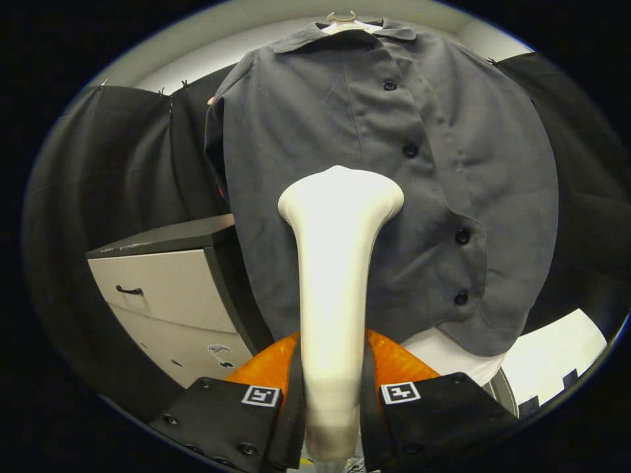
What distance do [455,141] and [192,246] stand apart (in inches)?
13.58

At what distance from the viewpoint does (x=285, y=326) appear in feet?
0.735

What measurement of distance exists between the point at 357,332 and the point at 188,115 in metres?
1.361

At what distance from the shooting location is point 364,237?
138 mm

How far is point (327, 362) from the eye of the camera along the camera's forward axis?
93 millimetres

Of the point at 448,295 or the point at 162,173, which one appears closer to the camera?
the point at 448,295

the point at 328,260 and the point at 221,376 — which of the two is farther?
the point at 221,376

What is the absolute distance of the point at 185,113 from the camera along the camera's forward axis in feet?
2.710

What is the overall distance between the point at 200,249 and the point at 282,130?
0.190m

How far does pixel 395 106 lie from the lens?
0.170 metres

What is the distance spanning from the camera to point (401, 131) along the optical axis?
17.7cm

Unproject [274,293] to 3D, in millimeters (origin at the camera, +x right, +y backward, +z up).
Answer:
(-45, -219, -70)

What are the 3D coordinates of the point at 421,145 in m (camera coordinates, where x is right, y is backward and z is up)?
(0.104, -0.174, 0.106)

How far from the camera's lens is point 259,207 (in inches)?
8.31

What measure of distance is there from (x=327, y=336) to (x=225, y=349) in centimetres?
30.7

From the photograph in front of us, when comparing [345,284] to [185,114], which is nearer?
[345,284]

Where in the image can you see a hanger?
[344,23]

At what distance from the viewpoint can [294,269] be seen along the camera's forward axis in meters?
0.216

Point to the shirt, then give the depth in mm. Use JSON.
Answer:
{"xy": [392, 171], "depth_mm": 191}
